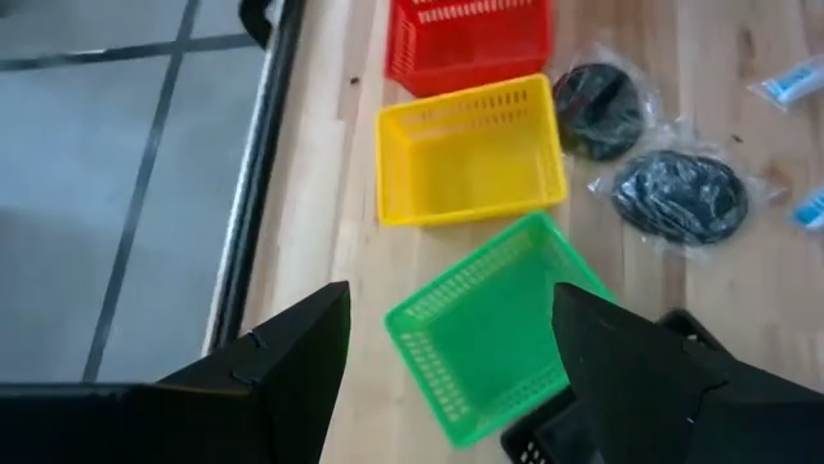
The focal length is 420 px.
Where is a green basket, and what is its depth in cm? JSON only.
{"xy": [470, 328], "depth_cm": 36.2}
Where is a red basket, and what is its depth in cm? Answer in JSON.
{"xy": [465, 44], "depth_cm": 43.7}
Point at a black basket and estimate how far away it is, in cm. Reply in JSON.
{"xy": [547, 438], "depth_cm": 32.5}
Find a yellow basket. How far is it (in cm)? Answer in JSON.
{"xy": [468, 147], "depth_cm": 40.5}
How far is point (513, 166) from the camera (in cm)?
38.7
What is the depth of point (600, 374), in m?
0.084
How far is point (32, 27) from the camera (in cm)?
227.5
